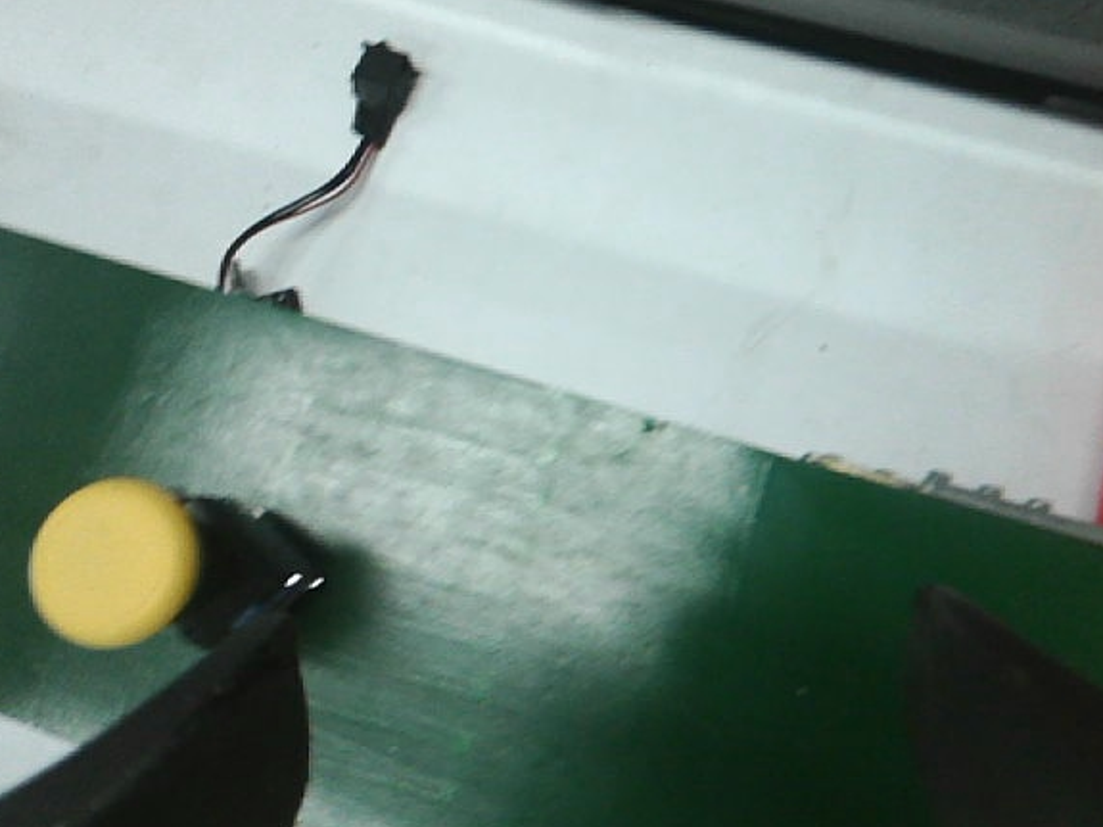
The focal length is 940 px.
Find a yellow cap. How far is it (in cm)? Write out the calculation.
Pixel: (116, 549)
Edges: (77, 491), (148, 633)
Size in the image = sqrt((148 - 77)^2 + (633 - 491)^2) = 159 px
Physical size ≈ 3.7 cm
Distance from the camera = focal length * physical size / size in the image = 940 * 3.7 / 159 = 21.9 cm
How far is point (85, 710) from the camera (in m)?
0.278
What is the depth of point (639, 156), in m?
0.375
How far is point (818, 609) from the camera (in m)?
0.266
